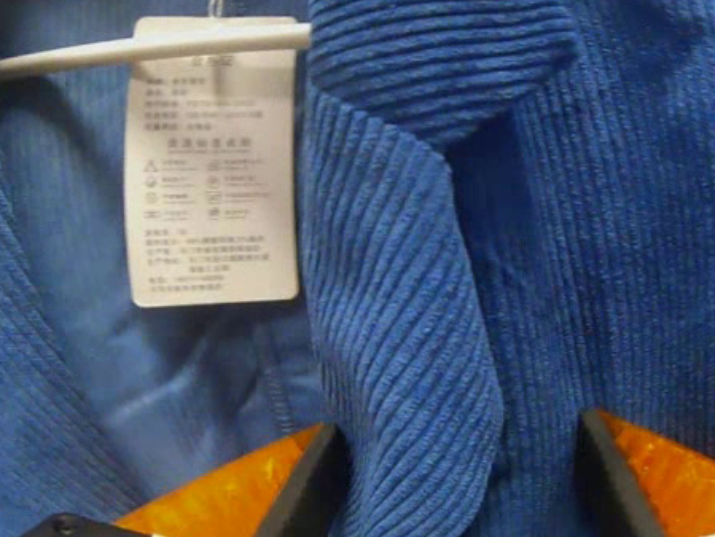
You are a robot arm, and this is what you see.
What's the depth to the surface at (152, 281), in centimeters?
Approximately 13.0 cm
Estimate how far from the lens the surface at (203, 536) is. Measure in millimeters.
Approximately 87 mm
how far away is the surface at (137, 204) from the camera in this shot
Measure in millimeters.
Approximately 126 mm
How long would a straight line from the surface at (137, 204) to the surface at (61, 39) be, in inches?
Approximately 2.8 in
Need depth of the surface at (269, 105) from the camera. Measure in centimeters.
Approximately 12.8 cm
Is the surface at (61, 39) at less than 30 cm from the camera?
Yes
